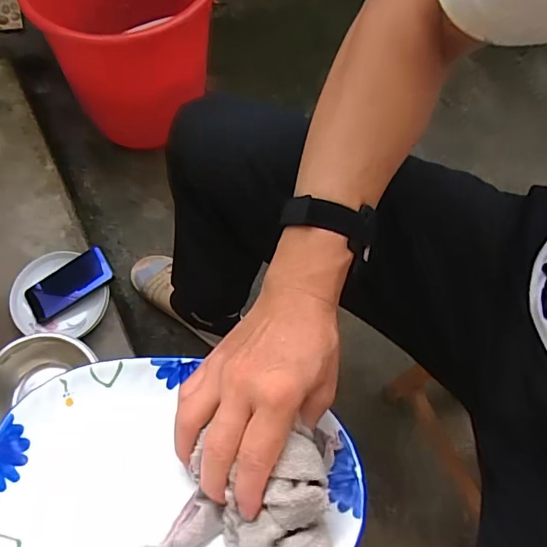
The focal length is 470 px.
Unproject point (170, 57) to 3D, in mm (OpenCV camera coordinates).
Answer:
(-194, -392, 835)

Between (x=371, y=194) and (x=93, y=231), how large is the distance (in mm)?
772

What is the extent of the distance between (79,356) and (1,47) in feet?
2.74

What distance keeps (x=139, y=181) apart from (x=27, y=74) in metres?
0.42

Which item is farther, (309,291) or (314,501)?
(309,291)

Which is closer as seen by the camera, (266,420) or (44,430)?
(266,420)

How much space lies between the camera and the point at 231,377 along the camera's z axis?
31.4 centimetres

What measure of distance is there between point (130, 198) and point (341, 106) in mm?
771

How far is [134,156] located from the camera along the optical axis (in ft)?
3.54

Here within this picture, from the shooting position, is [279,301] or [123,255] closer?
[279,301]

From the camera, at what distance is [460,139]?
1.04m

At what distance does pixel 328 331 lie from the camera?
13.50 inches

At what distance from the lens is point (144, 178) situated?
1.06m

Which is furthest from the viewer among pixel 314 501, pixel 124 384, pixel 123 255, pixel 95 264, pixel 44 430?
pixel 123 255

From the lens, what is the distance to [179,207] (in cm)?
50.4

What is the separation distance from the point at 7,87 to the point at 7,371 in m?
0.70

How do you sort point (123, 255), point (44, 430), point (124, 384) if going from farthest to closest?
1. point (123, 255)
2. point (124, 384)
3. point (44, 430)

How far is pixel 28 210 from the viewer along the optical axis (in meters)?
0.90

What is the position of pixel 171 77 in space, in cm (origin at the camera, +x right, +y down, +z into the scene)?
(-20.2, -37.4, 87.7)

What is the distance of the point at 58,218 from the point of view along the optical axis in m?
0.88

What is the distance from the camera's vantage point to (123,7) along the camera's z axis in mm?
1080

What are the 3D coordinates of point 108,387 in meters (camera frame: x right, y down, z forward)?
(-0.140, 0.096, 0.370)

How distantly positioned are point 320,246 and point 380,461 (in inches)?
23.17
